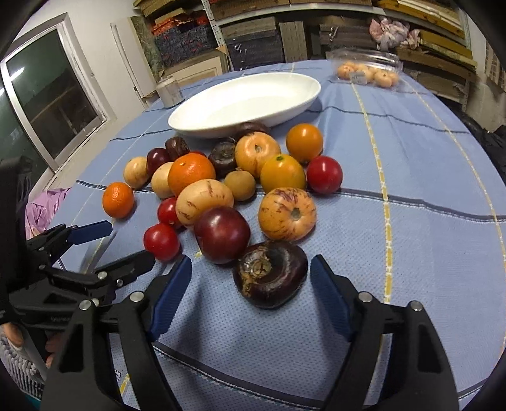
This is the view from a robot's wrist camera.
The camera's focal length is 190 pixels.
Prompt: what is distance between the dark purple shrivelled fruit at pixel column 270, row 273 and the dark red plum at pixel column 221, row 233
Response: 39 mm

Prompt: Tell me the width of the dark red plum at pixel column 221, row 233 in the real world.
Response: 37 mm

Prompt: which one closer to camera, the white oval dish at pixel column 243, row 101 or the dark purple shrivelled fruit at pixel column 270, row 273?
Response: the dark purple shrivelled fruit

